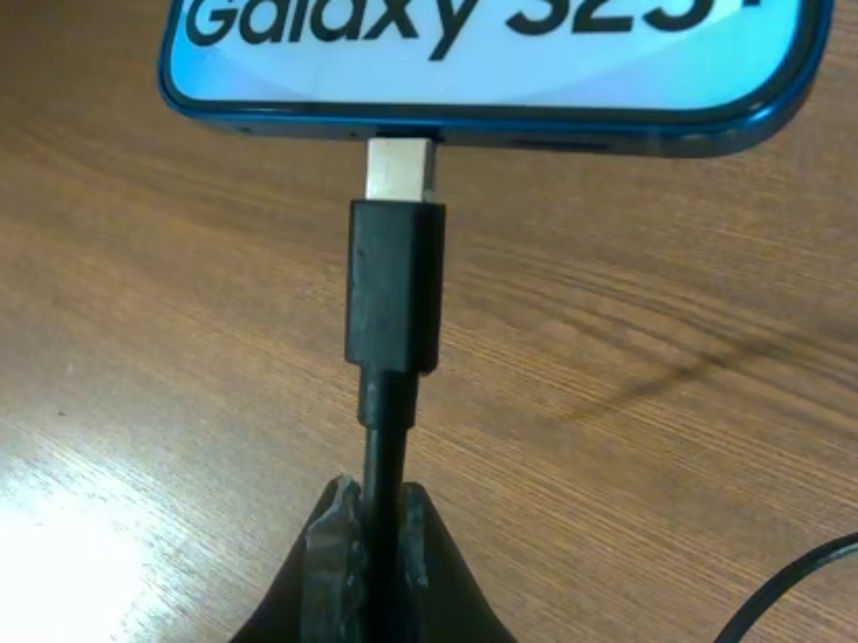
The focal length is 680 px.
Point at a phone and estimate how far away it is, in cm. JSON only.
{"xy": [556, 19], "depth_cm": 6.7}
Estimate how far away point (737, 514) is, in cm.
27.1
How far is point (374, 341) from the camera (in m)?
0.085
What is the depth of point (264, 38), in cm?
8.2
